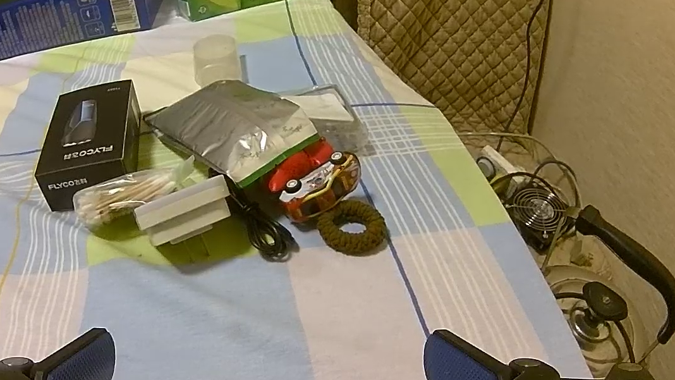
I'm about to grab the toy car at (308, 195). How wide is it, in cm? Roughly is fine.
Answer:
I'd estimate 3 centimeters.
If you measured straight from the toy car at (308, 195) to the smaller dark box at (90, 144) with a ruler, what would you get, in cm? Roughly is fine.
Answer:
Around 19 centimeters.
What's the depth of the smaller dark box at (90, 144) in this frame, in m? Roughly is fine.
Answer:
Roughly 0.37 meters.
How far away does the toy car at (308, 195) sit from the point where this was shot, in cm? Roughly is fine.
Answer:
About 33 centimeters from the camera.
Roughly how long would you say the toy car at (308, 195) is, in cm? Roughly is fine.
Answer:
Maybe 6 centimeters.
